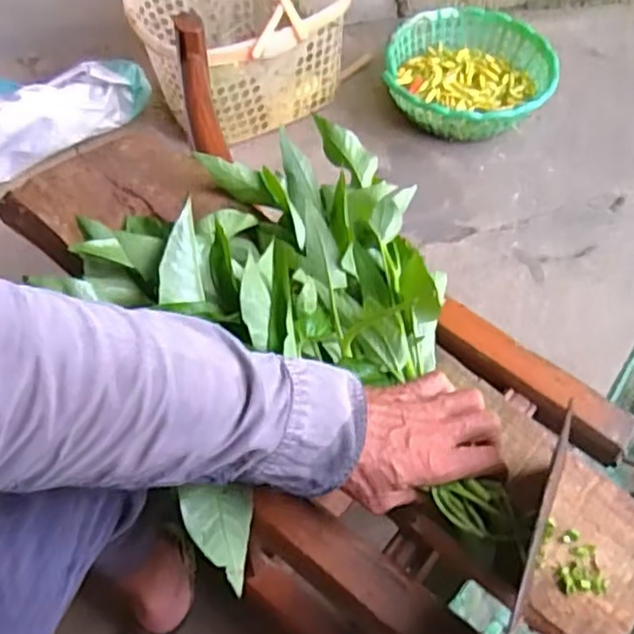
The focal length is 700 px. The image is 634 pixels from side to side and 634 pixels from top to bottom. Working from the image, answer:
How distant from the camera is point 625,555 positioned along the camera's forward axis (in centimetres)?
52.6

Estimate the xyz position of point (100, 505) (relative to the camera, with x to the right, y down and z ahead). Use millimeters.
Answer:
(-146, 127, 481)

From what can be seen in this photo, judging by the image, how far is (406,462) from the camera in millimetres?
481

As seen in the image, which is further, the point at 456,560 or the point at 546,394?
the point at 546,394

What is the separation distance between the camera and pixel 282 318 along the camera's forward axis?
21.10 inches

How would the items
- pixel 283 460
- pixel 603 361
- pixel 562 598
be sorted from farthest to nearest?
1. pixel 603 361
2. pixel 562 598
3. pixel 283 460

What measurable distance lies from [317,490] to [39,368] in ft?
0.725

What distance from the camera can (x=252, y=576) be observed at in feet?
2.672

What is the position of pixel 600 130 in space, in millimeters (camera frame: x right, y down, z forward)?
(576, -378, 1397)

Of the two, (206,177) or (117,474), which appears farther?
(206,177)

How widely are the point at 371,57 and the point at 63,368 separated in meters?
1.323

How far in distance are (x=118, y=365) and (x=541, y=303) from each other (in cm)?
90.0

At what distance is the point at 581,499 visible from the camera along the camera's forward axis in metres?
0.544

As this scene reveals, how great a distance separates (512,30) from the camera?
149.8cm

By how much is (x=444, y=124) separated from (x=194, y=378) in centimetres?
107.0

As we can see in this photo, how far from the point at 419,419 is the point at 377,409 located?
0.034m

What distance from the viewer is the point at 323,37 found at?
4.204 feet

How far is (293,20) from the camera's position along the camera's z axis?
4.008ft

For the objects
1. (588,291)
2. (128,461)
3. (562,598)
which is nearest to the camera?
(128,461)

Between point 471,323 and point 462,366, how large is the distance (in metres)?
0.047

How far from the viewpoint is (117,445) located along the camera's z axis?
1.227 feet

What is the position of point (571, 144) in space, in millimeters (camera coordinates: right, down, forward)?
(507, -343, 1372)

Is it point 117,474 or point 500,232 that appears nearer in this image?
point 117,474
